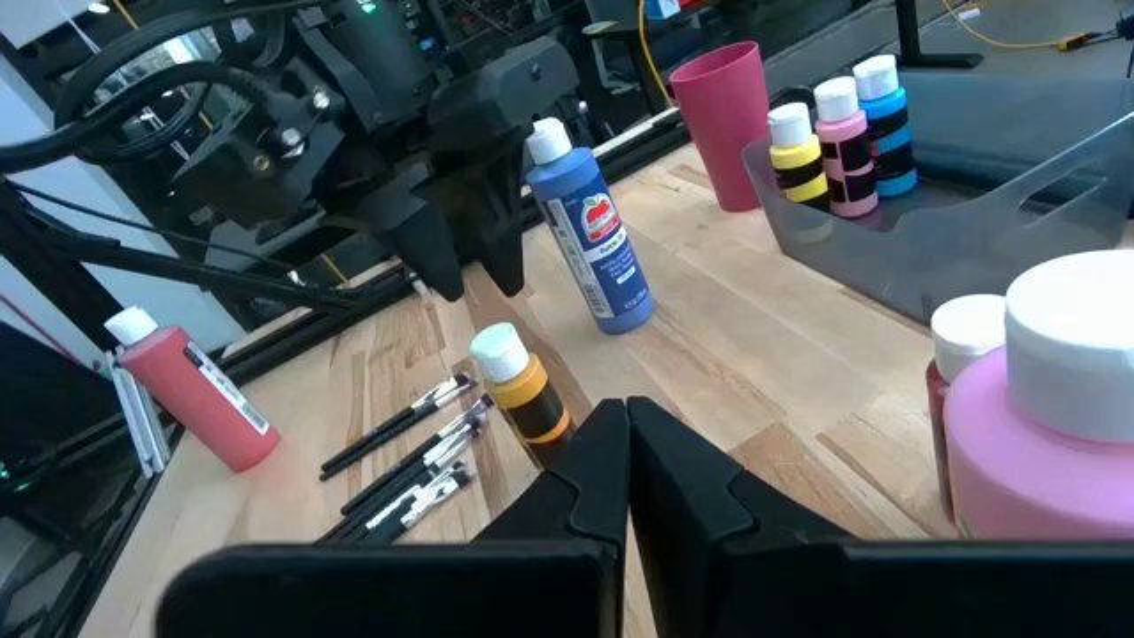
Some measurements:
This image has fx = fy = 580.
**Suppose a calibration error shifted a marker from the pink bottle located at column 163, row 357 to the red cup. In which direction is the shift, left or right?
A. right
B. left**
A

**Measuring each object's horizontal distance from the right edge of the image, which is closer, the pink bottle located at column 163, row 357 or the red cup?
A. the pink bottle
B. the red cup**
B

